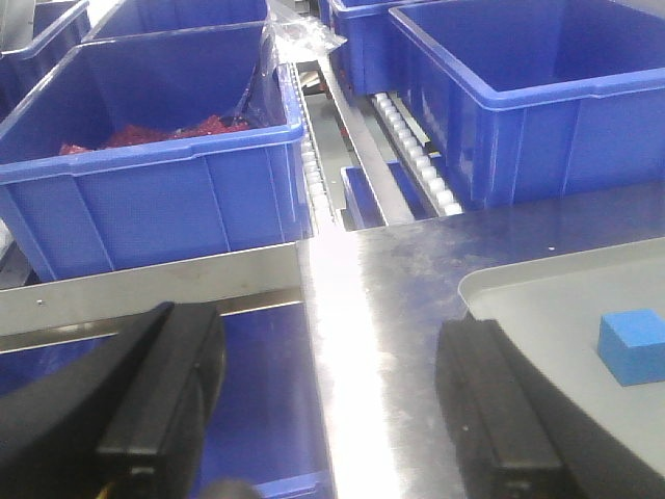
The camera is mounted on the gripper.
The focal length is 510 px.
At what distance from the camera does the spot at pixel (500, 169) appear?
Roughly 0.599 meters
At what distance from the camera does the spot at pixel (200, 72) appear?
Roughly 0.944 meters
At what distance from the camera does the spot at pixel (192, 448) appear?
Roughly 0.097 meters
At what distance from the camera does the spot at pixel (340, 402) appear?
Roughly 0.383 meters
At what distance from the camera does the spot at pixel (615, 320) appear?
Roughly 0.362 meters
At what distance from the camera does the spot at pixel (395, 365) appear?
Roughly 0.409 meters
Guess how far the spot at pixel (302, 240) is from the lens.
Roughly 0.606 meters
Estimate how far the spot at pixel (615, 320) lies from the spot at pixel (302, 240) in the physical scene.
Roughly 0.336 meters
